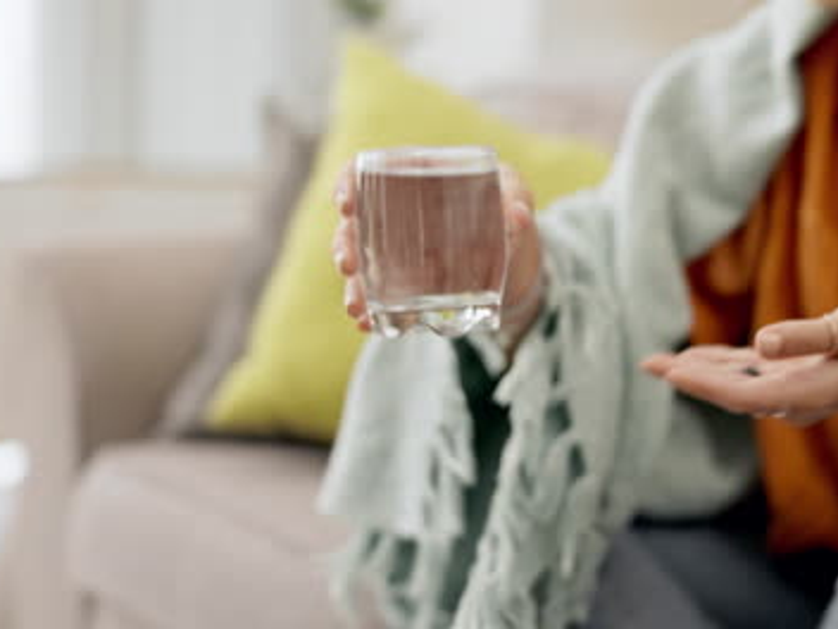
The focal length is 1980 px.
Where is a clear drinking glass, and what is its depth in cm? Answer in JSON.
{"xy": [432, 239], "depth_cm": 111.0}
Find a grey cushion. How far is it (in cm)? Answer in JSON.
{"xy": [244, 277], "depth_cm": 203.7}
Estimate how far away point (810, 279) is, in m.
1.41
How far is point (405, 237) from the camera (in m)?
1.11
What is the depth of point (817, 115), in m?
1.44
